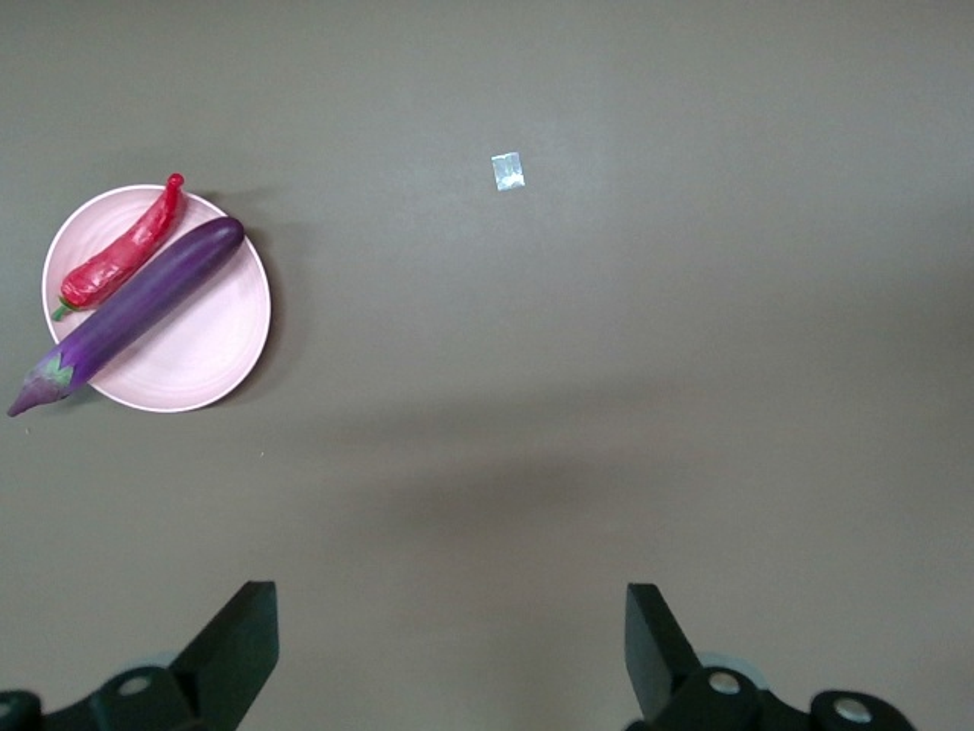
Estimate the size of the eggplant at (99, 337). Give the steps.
Real span ≈ 26.7 cm
Edges: (8, 414), (237, 221)
Span in the image = √((237 − 8)² + (414 − 221)²) = 299 px
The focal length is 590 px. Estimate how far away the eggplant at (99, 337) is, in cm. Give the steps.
Depth = focal length × real span ÷ span in the image = 590 × 26.7 ÷ 299 = 52.7 cm
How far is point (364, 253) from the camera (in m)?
0.53
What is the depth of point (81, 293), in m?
0.51
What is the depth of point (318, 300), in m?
0.54
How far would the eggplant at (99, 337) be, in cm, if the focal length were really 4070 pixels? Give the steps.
Depth = focal length × real span ÷ span in the image = 4070 × 26.7 ÷ 299 = 363.4 cm
